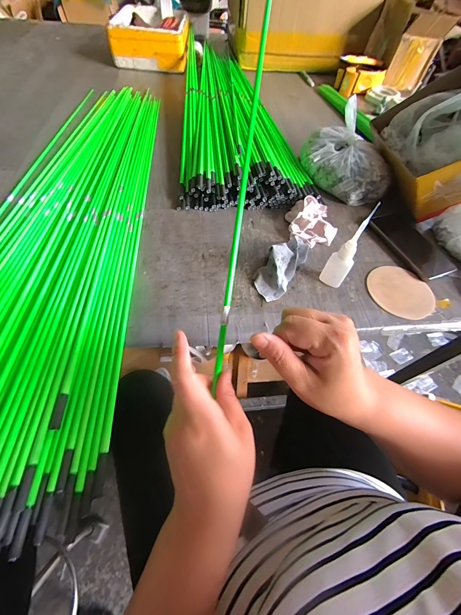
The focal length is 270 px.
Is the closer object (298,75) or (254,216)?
(254,216)

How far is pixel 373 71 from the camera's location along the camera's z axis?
0.836m

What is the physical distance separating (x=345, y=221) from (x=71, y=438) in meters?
0.563

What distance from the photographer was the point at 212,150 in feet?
1.848

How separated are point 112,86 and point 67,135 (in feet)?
1.043

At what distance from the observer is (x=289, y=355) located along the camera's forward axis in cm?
20.4

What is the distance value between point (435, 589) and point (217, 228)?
1.597 feet

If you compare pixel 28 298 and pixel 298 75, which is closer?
pixel 28 298

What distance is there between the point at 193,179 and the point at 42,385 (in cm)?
42.2

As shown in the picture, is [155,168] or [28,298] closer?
[28,298]

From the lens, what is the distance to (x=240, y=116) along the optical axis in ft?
2.104

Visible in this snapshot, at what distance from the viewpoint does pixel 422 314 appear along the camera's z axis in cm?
41.2

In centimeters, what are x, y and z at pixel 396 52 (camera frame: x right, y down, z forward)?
(51.5, -79.2, 82.5)

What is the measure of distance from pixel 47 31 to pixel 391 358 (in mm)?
1919

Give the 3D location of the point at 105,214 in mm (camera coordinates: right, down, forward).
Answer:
(-228, -169, 483)

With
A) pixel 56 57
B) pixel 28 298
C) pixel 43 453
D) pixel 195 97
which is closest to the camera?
pixel 43 453

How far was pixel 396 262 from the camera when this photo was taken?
47.6cm

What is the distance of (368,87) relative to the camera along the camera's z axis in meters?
0.832

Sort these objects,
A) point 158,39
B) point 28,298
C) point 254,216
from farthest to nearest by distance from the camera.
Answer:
1. point 158,39
2. point 254,216
3. point 28,298

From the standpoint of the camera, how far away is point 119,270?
424 mm

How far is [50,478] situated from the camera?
0.887 feet

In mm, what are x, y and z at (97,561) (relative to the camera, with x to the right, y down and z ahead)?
(-417, 800, 834)

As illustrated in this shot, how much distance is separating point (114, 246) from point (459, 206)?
62.2cm
